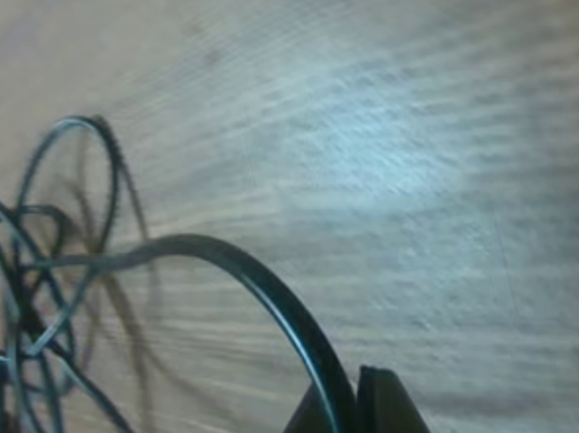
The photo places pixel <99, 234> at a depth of two hundred forty-six millimetres.
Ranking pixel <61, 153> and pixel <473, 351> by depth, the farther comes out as pixel <61, 153>.
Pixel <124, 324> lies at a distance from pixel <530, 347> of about one hundred fifty-eight millimetres.
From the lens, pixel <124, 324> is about two hundred thirty-four millimetres away.
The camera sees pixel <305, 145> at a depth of one hundred fifty-four millimetres.
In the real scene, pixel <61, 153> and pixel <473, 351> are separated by one hundred ninety-nine millimetres, point to point.
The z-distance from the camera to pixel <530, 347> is one hundred thirteen millimetres.
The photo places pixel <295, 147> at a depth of one hundred fifty-seven millimetres.
